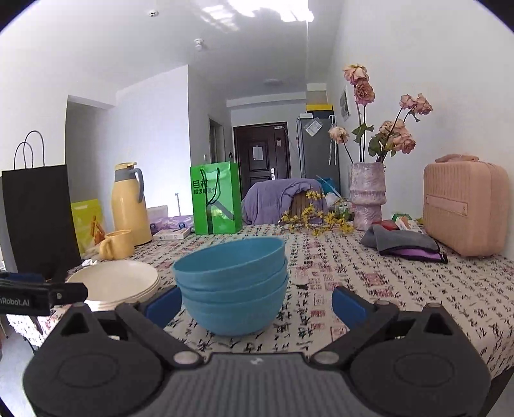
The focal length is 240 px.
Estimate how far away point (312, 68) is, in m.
2.920
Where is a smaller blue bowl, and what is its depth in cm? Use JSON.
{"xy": [234, 319], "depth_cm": 25.1}
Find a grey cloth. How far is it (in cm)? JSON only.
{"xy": [386, 241], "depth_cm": 52.5}
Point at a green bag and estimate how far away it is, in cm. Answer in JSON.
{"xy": [215, 183], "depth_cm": 87.9}
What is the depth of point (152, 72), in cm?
270.4
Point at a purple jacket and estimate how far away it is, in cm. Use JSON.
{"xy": [265, 204], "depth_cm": 153.0}
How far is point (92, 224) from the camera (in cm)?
74.1
